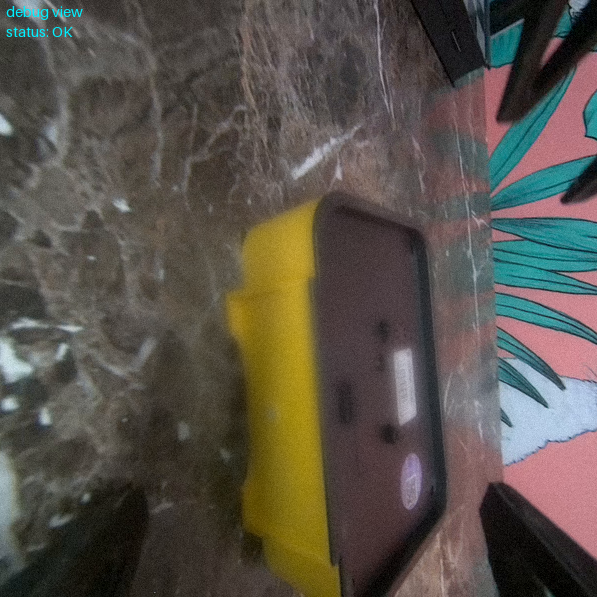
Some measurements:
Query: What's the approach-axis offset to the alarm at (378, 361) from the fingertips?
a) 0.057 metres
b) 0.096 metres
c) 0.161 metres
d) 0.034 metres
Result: a) 0.057 metres
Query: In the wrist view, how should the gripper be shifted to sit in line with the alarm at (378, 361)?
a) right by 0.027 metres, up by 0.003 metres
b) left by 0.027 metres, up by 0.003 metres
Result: a) right by 0.027 metres, up by 0.003 metres
